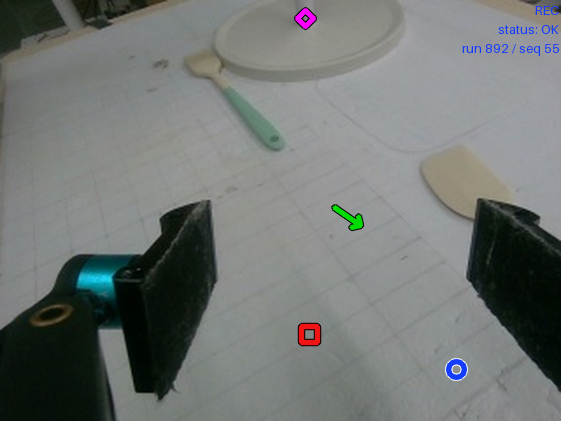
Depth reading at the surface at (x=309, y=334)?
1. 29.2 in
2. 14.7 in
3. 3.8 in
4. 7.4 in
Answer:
4. 7.4 in
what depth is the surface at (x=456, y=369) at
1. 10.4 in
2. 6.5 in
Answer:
2. 6.5 in
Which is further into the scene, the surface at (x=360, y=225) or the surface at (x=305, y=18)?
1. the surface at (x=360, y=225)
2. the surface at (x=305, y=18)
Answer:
2. the surface at (x=305, y=18)
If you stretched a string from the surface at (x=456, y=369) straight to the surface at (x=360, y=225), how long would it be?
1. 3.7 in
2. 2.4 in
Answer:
1. 3.7 in
